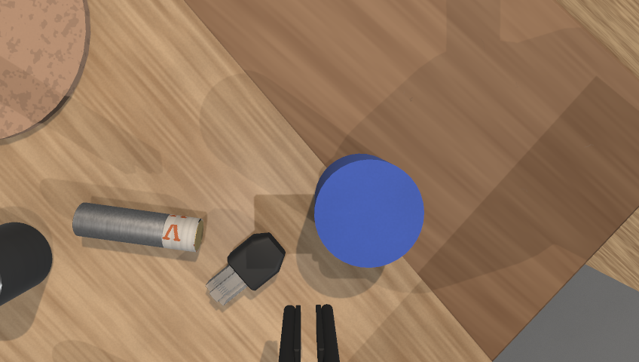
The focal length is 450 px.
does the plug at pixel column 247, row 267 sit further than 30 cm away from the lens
no
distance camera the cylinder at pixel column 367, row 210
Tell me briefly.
Estimated at 16.0 cm.
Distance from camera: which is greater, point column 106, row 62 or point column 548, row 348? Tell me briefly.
Point column 548, row 348.
